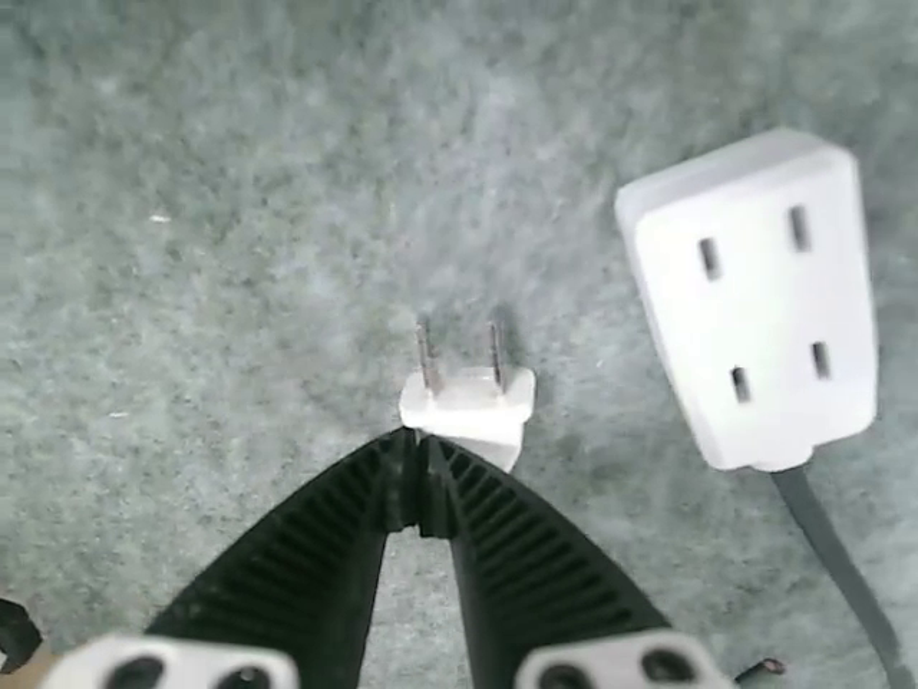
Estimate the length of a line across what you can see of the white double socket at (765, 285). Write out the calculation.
Real size ≈ 5.0 cm
Opposite edges: (723, 147), (815, 447)
Apparent size = √((815 - 723)² + (447 - 147)²) = 314 px
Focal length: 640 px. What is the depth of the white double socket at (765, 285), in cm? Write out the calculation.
Depth = focal length · real size / apparent size = 640 · 5.0 / 314 = 10.2 cm
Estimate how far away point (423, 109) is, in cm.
10.0
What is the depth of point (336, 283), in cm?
11.5
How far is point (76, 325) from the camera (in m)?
0.12
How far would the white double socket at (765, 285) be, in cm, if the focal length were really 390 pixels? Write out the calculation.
Depth = focal length · real size / apparent size = 390 · 5.0 / 314 = 6.2 cm
